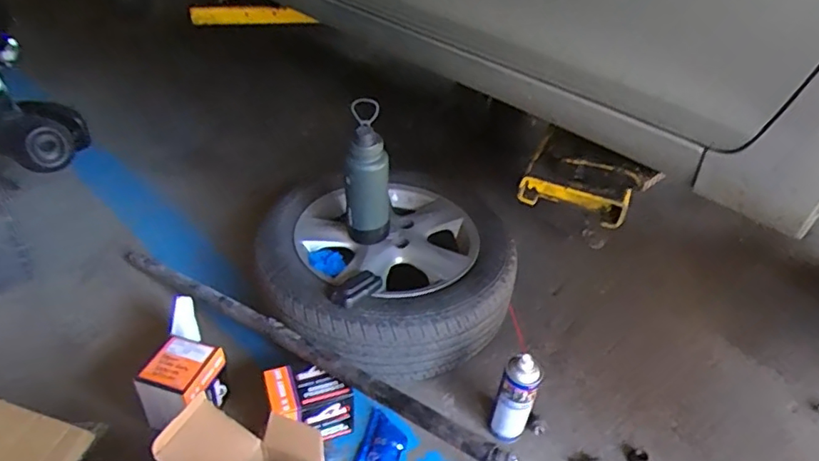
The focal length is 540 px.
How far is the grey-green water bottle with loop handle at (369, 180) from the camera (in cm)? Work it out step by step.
Edge pixels: (365, 97), (368, 244)
Real size ≈ 31.1 cm
Size in the image = √((368 - 365)² + (244 - 97)²) = 147 px
Depth = focal length × real size / size in the image = 540 × 31.1 / 147 = 114.2 cm
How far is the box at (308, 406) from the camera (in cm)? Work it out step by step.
Edge pixels: (263, 373), (353, 420)
Real size ≈ 18.8 cm
Size in the image = √((353 - 263)² + (420 - 373)²) = 102 px
Depth = focal length × real size / size in the image = 540 × 18.8 / 102 = 99.5 cm
